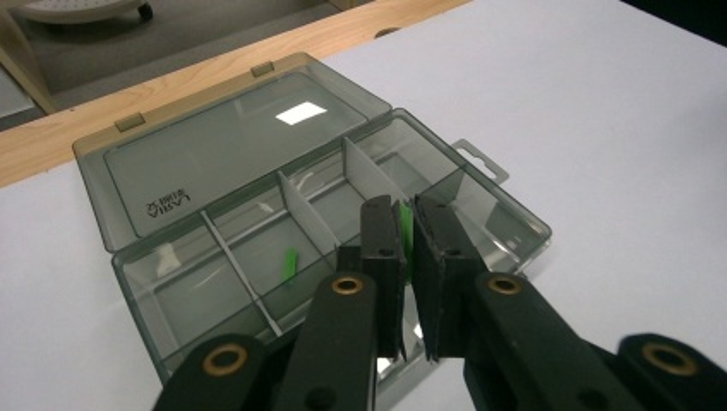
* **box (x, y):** <258, 163>
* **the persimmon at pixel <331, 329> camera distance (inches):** Not visible
